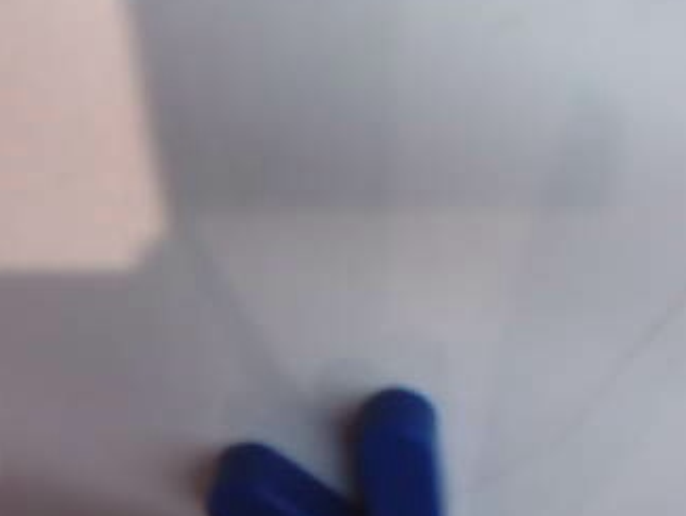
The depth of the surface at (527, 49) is 7.1 centimeters.
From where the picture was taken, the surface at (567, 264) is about 7.9 centimeters away.
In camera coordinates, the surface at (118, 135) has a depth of 7.8 centimeters.
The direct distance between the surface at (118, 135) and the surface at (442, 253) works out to 2.7 centimeters.
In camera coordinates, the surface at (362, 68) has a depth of 7.3 centimeters.
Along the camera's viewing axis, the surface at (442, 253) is 8.0 centimeters out.
